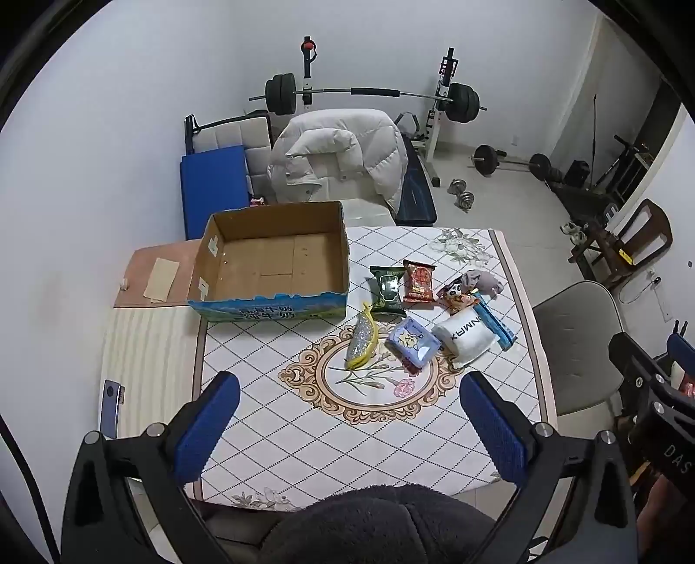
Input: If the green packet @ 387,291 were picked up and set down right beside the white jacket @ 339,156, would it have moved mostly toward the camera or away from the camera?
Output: Away from the camera.
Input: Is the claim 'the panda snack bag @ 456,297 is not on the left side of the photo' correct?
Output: Yes.
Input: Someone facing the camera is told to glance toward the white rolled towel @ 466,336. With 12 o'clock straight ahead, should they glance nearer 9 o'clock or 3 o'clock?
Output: 9 o'clock.
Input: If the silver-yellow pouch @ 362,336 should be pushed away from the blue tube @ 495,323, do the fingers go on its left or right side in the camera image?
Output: Right.
